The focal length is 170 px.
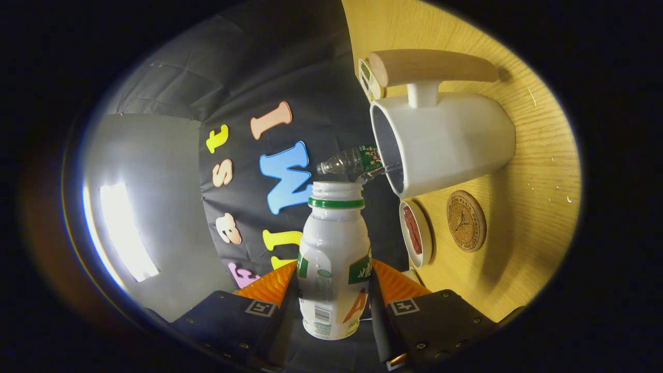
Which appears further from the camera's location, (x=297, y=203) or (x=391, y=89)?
(x=297, y=203)

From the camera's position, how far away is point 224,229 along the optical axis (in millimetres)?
868

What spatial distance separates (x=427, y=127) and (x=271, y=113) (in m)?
0.907

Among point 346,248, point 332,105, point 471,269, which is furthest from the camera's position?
point 332,105

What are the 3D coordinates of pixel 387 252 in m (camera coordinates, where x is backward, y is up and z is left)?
(-0.689, -0.300, -0.220)

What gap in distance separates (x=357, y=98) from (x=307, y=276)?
816mm

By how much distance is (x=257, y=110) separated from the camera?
2.547 feet

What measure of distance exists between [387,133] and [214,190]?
1.106m

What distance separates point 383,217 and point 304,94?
780 mm

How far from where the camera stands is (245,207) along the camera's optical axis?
822 millimetres

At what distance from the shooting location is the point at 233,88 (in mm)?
686

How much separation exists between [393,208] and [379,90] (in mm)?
512

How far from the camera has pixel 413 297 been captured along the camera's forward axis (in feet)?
0.235

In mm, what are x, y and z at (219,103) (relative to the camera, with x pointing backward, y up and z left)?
(-750, 670, 769)

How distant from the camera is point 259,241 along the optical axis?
2.680 feet

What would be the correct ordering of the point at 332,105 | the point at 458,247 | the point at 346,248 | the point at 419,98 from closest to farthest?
the point at 419,98 → the point at 346,248 → the point at 458,247 → the point at 332,105

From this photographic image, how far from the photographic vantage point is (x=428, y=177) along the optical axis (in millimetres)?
84

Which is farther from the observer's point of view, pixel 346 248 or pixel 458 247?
pixel 458 247

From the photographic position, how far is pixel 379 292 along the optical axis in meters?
0.083

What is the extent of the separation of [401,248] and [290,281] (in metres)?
0.692

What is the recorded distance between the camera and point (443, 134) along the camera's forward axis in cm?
7.2

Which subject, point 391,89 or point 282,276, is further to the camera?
point 391,89

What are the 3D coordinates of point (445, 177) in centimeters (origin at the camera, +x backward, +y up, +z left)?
(-8.4, 1.0, -6.3)
